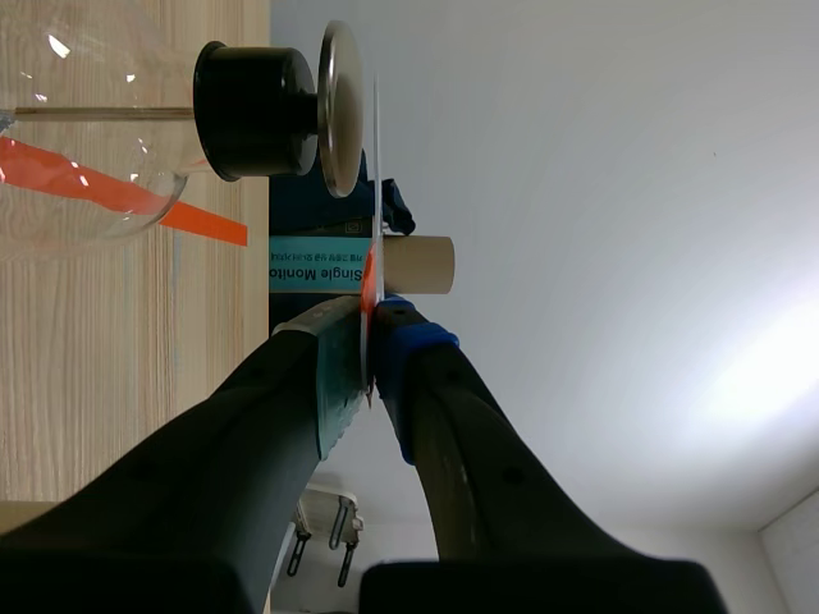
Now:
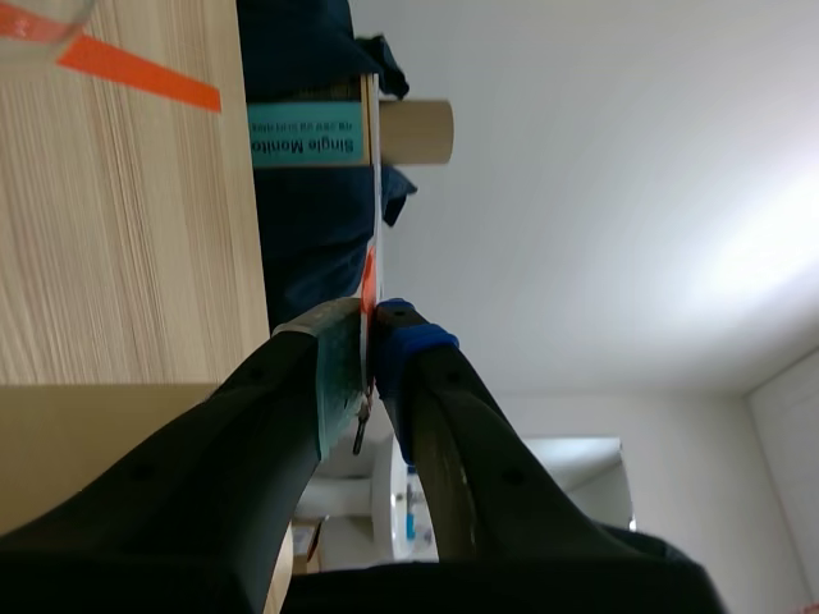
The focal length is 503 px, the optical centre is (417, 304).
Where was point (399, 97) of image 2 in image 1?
[406, 234]
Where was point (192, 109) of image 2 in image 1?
[223, 244]
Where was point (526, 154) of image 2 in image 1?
[522, 281]
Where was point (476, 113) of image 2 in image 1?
[475, 243]
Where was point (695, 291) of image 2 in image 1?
[693, 416]
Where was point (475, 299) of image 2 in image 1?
hidden
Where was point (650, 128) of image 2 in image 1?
[637, 261]
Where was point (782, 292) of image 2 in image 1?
[780, 420]
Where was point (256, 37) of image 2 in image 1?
[282, 182]
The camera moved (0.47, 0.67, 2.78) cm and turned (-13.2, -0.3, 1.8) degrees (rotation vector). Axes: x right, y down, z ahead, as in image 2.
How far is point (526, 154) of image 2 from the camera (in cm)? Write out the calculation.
Match in image 1: (522, 281)
Lens distortion: small
With the camera's turn undone = (522, 281) rotated by (13.2, 0.3, -1.8) degrees = (526, 158)
Shift in y = 158 - 154 = 4 px, too small to triangulate
Depth: about 128.8 cm
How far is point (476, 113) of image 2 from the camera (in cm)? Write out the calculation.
Match in image 1: (475, 243)
Lens distortion: small
With the camera's turn undone = (475, 243) rotated by (13.2, 0.3, -1.8) degrees = (477, 118)
Shift in y = 118 - 113 = 5 px, too small to triangulate
Depth: about 118.8 cm
